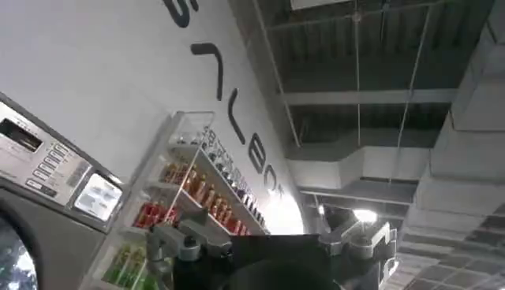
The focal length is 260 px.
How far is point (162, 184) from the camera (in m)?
1.747
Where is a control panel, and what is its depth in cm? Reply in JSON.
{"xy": [46, 166], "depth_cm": 51.2}
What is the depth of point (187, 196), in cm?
175.9
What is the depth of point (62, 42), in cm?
132.1
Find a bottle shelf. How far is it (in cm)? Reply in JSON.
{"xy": [181, 197], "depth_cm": 178.5}
